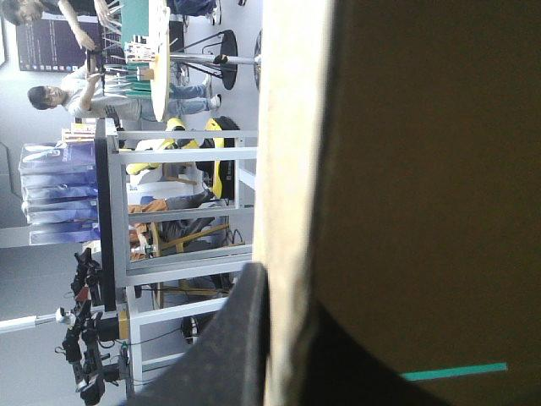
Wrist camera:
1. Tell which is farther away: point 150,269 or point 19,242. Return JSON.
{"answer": "point 19,242"}
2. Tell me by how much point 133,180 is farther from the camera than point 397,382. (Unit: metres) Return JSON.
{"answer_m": 4.1}
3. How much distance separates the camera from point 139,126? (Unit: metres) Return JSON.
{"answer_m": 3.4}
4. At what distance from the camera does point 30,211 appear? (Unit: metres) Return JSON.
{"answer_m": 2.1}
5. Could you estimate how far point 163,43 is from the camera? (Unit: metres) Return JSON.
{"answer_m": 2.3}
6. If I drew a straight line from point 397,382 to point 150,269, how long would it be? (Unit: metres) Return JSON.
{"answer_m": 2.1}
